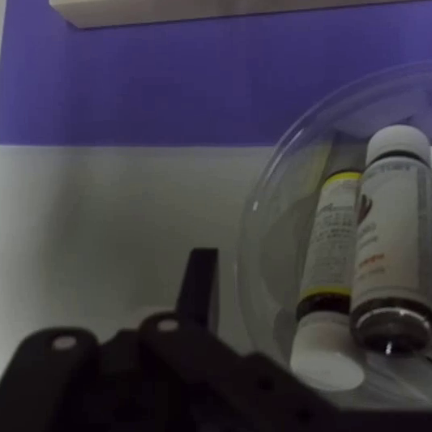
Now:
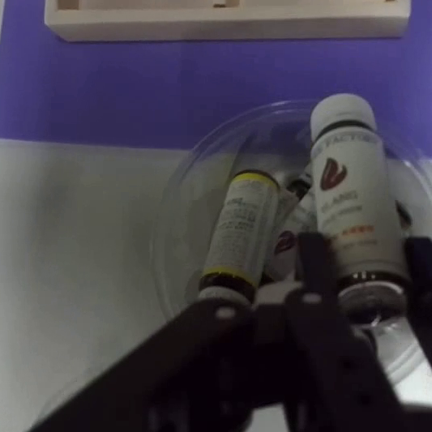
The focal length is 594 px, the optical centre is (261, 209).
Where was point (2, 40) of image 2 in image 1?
[6, 32]
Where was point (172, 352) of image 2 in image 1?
on the gripper
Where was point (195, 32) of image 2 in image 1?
[228, 3]
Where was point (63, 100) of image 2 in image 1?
[76, 96]
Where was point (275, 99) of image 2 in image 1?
[328, 78]
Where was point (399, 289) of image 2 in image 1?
moved
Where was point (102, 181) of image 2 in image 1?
[124, 188]
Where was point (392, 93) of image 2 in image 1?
out of view
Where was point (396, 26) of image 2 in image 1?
out of view
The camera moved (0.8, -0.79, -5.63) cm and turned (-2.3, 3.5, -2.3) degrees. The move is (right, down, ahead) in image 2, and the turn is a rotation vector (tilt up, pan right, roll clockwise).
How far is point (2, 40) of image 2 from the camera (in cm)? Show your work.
Match in image 1: (6, 32)
Lens distortion: small
Corrected for the turn = (6, 32) rotated by (2.3, -3.5, 2.3) degrees = (-34, -11)
Disparity in y = -11 − 40 = -51 px
Pixels from centre = -11 − 209 = -220 px
Depth = (focal length × move down − pixels from centre × move ahead) ÷ disparity = (594 × (-0.79) − (-220) × (-5.63)) ÷ (-51) = (-469.26 − 1238.6) ÷ (-51) = -1707.86 ÷ (-51) = 33.5 cm
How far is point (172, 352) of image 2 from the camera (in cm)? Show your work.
Match in image 1: it moves with the camera, so can't triangulate
Depth by eye ≈ 10.6 cm
